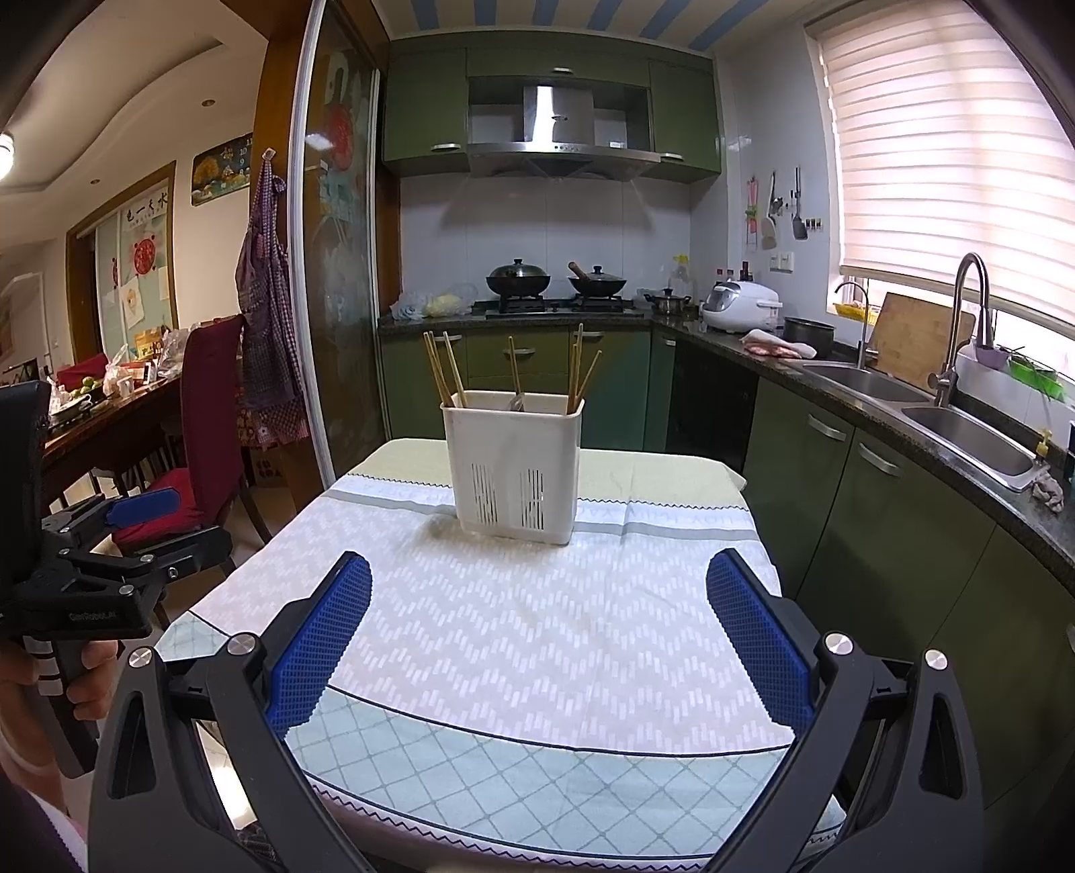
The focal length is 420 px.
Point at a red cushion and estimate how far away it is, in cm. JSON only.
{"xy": [185, 520], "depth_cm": 89.9}
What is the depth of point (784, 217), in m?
1.420
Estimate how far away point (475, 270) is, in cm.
219.2
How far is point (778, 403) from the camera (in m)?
0.967
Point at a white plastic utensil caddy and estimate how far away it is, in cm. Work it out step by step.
Position in the image: (512, 462)
Edge pixels: (449, 461), (578, 471)
Apparent size = √((578 − 449)² + (471 − 461)²) = 129 px
Physical size ≈ 13.8 cm
Depth = focal length × physical size ÷ apparent size = 420 × 13.8 ÷ 129 = 44.9 cm
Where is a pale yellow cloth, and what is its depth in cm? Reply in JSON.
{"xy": [677, 480], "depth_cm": 59.1}
